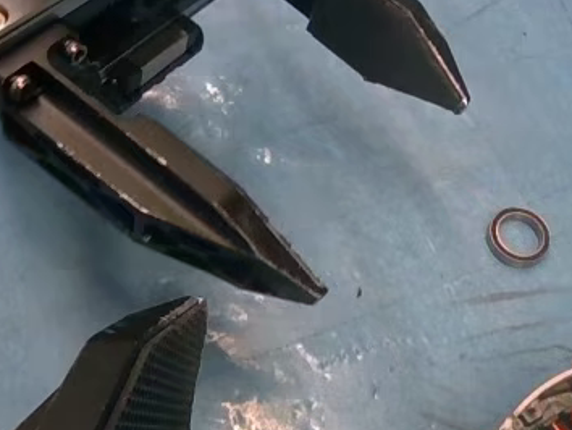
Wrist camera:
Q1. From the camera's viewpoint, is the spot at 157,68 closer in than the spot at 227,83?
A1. Yes

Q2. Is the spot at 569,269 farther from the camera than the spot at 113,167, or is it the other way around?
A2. The spot at 569,269.

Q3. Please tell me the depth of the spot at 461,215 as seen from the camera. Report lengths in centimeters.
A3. Estimated at 20.5 centimeters.

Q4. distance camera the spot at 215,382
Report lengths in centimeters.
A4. It's about 17.6 centimeters away.

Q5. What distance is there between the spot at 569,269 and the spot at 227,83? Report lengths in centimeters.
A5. Close to 13.0 centimeters.

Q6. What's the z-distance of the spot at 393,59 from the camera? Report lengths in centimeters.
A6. That's 17.8 centimeters.

